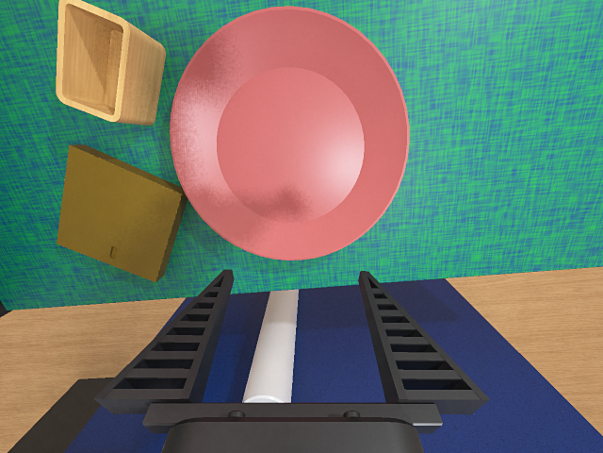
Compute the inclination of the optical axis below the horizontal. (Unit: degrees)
approximately 71 deg
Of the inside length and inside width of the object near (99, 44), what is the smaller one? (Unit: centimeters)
approximately 5.1 cm
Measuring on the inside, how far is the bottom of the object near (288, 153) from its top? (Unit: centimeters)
approximately 2.2 cm
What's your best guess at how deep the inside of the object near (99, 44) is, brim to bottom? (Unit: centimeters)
approximately 5.2 cm
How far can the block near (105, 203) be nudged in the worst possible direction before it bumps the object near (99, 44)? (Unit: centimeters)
approximately 5.3 cm
